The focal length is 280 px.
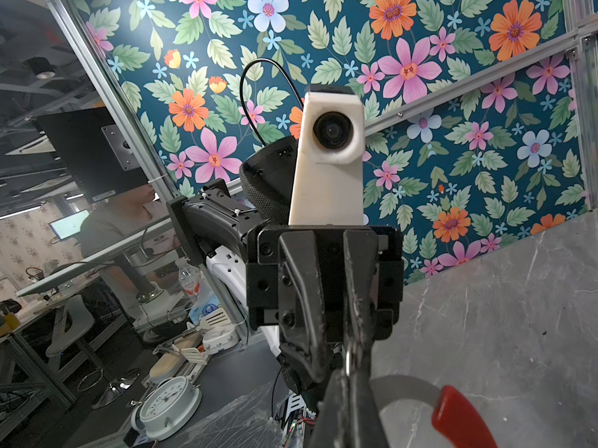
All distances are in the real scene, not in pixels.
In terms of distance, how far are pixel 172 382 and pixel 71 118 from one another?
2.094 feet

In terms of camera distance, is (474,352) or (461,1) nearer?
(474,352)

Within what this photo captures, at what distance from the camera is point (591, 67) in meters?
0.545

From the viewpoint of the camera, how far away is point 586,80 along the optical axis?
0.556 m

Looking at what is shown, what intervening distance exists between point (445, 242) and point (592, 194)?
15.81 inches

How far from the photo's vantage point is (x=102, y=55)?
27.60 inches

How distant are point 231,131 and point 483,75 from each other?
0.603 meters

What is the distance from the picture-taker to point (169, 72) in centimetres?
70.2

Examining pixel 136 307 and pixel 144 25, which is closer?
pixel 144 25

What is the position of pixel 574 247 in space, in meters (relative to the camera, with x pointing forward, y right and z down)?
(0.528, 0.600, 0.048)

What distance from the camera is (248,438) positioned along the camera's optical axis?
0.544 metres

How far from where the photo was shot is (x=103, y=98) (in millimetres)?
700

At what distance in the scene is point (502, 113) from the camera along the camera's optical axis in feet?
2.063

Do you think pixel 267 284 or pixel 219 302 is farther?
pixel 219 302

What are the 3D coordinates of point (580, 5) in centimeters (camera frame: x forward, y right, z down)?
(51.9, 60.9, -45.0)

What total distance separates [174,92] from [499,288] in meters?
0.833

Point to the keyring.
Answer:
[404,386]

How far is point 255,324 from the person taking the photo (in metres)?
0.194
